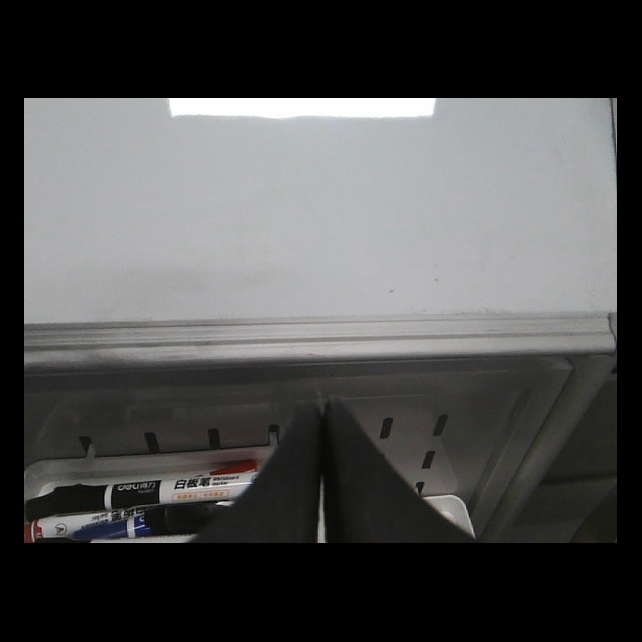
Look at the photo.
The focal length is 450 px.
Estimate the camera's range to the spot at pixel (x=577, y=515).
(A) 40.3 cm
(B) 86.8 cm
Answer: A
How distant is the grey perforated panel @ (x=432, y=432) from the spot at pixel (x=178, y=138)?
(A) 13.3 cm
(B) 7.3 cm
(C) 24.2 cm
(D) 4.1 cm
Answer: C
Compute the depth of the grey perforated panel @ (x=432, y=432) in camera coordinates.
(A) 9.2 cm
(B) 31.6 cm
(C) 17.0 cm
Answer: B
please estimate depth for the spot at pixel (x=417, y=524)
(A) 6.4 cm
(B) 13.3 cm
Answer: A
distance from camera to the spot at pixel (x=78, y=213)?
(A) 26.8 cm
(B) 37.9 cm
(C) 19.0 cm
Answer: C
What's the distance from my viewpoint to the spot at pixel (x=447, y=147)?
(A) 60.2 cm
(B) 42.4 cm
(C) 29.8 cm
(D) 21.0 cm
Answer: D
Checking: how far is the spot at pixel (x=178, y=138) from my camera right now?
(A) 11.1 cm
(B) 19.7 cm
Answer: B
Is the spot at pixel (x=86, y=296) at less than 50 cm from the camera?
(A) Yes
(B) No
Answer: A
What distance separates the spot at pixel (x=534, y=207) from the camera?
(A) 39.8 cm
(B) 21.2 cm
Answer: B
